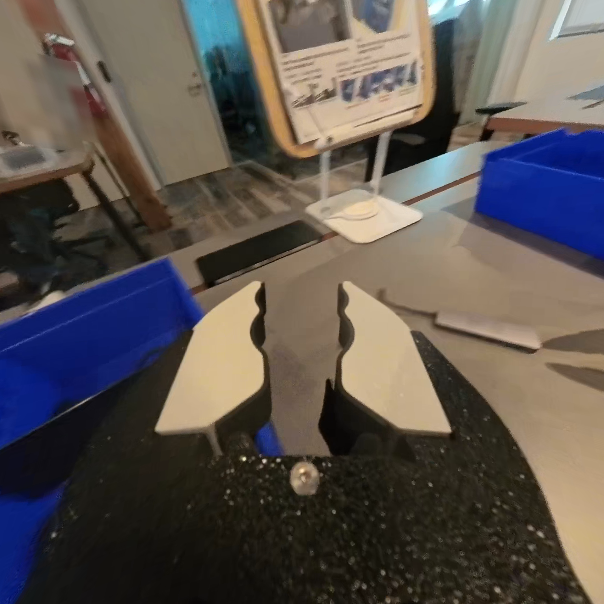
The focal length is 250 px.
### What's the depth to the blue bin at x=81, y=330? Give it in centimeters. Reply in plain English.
The range from the camera to the blue bin at x=81, y=330 is 30.9 cm.

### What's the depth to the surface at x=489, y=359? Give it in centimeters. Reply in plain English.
The range from the camera to the surface at x=489, y=359 is 27.9 cm.

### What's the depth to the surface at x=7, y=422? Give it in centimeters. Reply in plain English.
The range from the camera to the surface at x=7, y=422 is 24.2 cm.

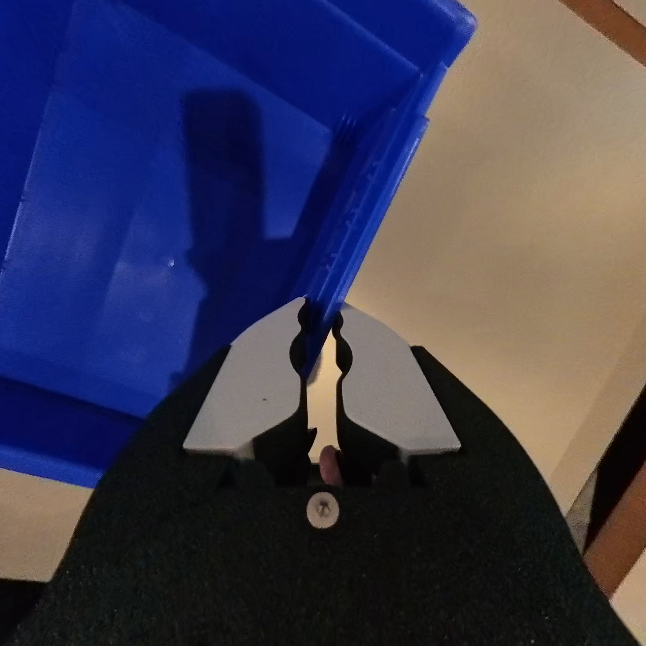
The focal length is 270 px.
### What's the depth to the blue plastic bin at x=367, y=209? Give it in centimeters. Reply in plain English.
The range from the camera to the blue plastic bin at x=367, y=209 is 12.0 cm.

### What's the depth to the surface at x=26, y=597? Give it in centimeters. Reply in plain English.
The range from the camera to the surface at x=26, y=597 is 24.7 cm.

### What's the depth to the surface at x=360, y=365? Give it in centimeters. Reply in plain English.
The range from the camera to the surface at x=360, y=365 is 8.6 cm.

